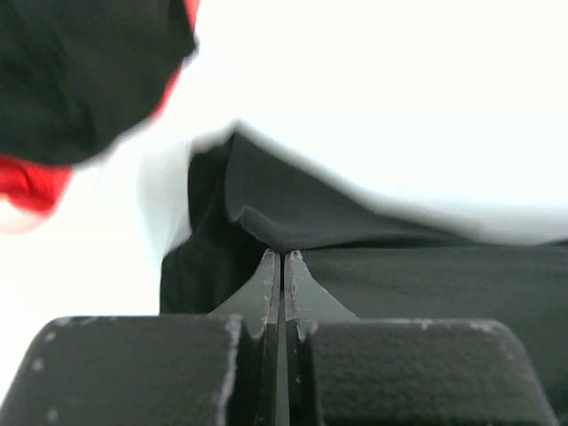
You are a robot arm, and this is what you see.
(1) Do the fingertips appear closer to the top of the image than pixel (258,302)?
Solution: yes
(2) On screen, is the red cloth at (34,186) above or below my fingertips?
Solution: above
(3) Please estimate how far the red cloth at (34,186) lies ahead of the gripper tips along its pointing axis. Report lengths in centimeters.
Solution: 10.4 centimeters
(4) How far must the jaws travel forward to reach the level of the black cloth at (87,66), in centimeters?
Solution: 9.2 centimeters
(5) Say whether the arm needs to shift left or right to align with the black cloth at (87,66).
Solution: left
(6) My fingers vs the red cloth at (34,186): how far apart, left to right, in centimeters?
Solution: left: 19.2 centimeters
